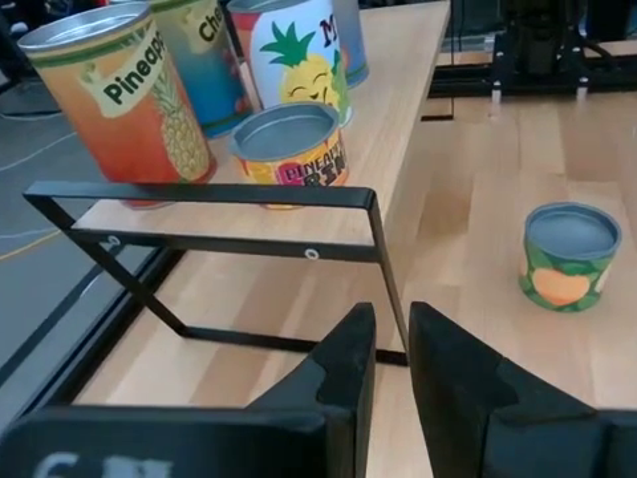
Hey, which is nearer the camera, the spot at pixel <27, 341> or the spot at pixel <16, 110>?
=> the spot at pixel <27, 341>
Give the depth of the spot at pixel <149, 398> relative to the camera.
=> approx. 13.5 inches
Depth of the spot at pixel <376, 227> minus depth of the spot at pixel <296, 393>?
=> approx. 5.2 inches
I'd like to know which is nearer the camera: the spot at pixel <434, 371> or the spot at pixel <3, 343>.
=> the spot at pixel <434, 371>
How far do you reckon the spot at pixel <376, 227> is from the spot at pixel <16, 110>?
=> approx. 180.3 inches
